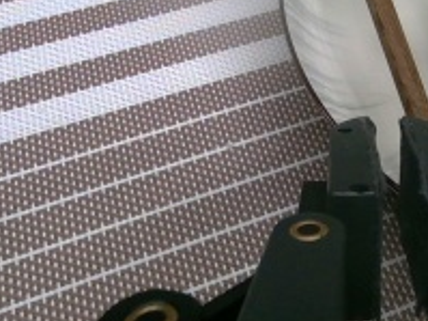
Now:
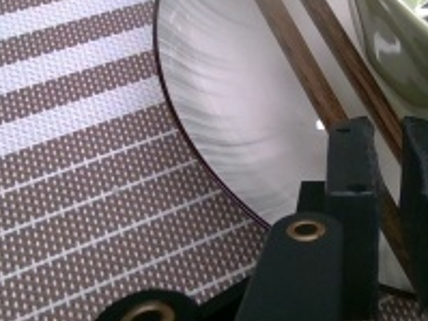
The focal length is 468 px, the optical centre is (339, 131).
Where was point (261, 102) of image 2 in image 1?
[372, 69]
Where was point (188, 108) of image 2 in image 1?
[311, 68]
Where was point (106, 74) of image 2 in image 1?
[219, 35]
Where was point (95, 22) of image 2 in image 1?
out of view
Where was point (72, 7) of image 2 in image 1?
out of view
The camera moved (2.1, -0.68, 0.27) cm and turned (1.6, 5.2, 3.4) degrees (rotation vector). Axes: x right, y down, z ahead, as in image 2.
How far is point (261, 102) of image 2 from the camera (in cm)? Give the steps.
Match in image 1: (372, 69)
Lens distortion: small
Without the rotation = (372, 69) rotated by (-1.6, -5.2, -3.4) degrees = (326, 82)
Parallax in x = 326 - 261 = 65 px
Pixels from centre = 326 - 339 = -13 px
Depth = (focal length * move right - pixels from centre * move ahead) / parallax = (468 * 2.1 - (-13) * 0.27) / 65 = (982.8 - (-3.51)) / 65 = 986.31 / 65 = 15.2 cm
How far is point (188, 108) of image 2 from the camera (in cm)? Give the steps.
Match in image 1: (311, 68)
Lens distortion: small
Without the rotation = (311, 68) rotated by (-1.6, -5.2, -3.4) degrees = (265, 84)
Parallax in x = 265 - 188 = 77 px
Pixels from centre = 265 - 339 = -74 px
Depth = (focal length * move right - pixels from centre * move ahead) / parallax = (468 * 2.1 - (-74) * 0.27) / 77 = (982.8 - (-19.98)) / 77 = 1002.78 / 77 = 13.0 cm
